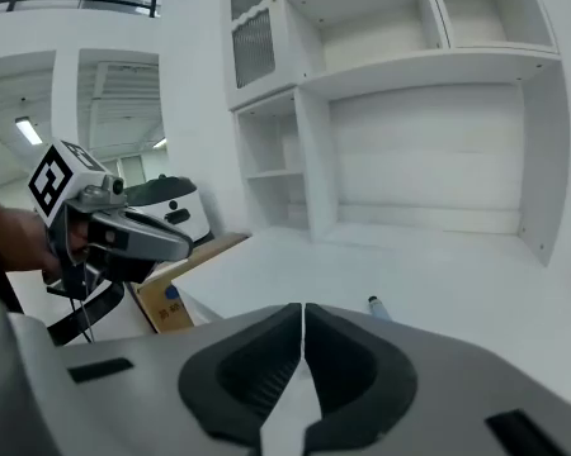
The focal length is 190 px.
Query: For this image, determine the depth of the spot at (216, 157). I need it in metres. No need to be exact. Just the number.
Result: 1.18
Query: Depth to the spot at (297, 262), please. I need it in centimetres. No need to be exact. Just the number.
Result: 55
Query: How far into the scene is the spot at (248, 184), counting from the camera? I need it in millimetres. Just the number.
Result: 728
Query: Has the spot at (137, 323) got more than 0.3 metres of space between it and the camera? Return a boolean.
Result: True
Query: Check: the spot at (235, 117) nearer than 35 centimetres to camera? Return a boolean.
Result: False
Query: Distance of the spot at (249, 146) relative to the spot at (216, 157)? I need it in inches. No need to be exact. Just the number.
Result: 23
